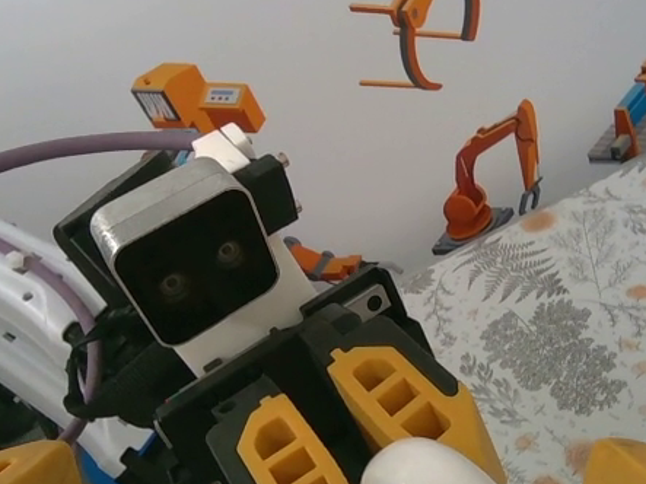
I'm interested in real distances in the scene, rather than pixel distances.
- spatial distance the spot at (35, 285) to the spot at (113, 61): 0.372 m.
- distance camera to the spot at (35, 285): 0.328 m.
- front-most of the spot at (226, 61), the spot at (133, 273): The spot at (133, 273).
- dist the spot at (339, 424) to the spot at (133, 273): 0.092 m.
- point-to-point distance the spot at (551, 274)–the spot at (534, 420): 0.190 m.
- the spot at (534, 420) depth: 0.482 m.
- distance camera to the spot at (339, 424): 0.199 m.
